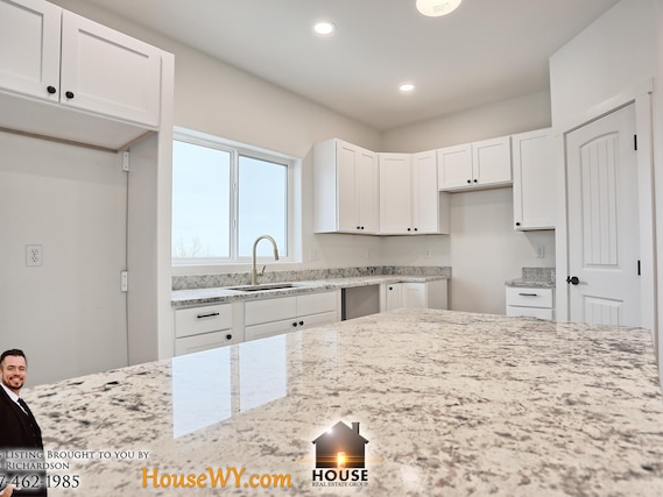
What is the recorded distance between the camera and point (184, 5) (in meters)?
2.38

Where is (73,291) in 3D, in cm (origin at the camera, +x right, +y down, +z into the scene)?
(-146, 24, 217)

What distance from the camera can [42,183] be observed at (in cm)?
208

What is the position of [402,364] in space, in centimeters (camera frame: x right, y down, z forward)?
(15, 25, 79)

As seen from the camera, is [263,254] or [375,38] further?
[263,254]

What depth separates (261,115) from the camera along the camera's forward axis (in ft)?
11.1

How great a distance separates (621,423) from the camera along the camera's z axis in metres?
0.50

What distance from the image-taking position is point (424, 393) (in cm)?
62

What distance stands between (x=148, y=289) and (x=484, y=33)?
112 inches

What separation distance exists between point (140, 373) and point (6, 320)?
1.69 meters

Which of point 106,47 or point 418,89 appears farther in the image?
point 418,89

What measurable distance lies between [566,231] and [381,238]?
2.30 m

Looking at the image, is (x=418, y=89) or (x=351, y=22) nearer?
(x=351, y=22)

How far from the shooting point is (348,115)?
433cm

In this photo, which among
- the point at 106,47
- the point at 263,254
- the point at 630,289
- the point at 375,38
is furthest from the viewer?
the point at 263,254

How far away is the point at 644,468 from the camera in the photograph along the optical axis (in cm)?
40

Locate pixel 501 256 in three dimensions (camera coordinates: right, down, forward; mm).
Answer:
(1795, 86, 3899)

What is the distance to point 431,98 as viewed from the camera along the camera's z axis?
3844mm

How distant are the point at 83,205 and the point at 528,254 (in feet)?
12.3

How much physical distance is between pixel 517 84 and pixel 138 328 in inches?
148

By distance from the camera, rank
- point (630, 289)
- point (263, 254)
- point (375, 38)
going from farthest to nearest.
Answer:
point (263, 254) > point (375, 38) > point (630, 289)

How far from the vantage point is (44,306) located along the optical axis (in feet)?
6.75

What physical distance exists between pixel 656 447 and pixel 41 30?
2.42 metres
